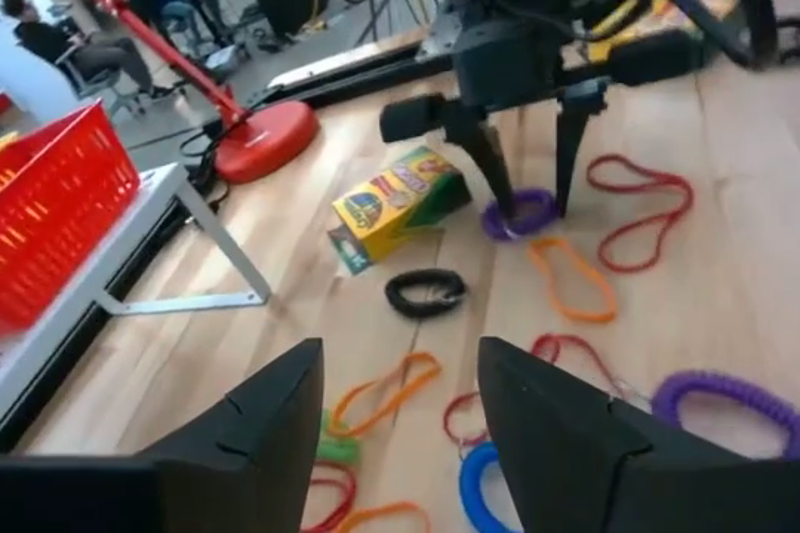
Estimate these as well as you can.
Question: Before grasping, the arm should get the purple coil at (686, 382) into the image centre. Should the camera yaw right or left?
Answer: Right.

Question: If you stood in front of the camera looking at it, would the purple coil be on your left?
Answer: Yes.

